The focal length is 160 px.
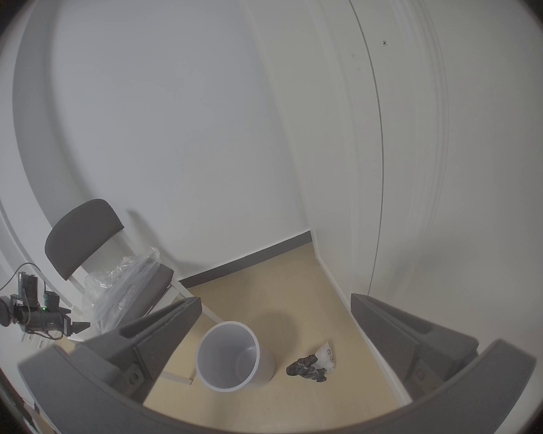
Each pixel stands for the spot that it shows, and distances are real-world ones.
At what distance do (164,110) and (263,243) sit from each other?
0.847 metres

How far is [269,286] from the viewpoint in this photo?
848mm

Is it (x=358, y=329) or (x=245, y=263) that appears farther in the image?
(x=245, y=263)

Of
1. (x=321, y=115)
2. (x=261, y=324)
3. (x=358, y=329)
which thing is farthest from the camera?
(x=261, y=324)

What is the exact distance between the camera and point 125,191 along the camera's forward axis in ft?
2.079

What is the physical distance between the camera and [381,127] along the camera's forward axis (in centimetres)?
14.4

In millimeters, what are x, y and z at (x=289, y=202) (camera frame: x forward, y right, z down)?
(867, 95, -81)

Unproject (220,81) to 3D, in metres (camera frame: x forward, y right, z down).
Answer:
(0.527, -0.212, -0.555)

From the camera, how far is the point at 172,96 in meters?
0.509

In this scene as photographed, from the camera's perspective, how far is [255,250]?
969mm

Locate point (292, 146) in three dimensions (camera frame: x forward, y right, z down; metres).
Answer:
(0.489, 0.066, -0.224)

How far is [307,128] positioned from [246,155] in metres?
0.434

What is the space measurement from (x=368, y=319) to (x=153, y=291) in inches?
23.56

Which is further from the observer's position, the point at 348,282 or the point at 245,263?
the point at 245,263

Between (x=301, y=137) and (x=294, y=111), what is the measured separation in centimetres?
7.0

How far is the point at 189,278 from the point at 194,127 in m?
0.899

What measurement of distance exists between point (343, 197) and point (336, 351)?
0.595 m

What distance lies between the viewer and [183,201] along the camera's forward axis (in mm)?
735

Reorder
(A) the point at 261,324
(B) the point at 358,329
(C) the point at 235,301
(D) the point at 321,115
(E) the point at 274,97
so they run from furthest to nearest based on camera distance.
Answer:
(C) the point at 235,301 → (A) the point at 261,324 → (B) the point at 358,329 → (E) the point at 274,97 → (D) the point at 321,115

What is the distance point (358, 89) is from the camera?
0.144 metres

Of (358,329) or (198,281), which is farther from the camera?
(198,281)

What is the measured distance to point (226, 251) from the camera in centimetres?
92.7

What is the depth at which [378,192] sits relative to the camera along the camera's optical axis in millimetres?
195
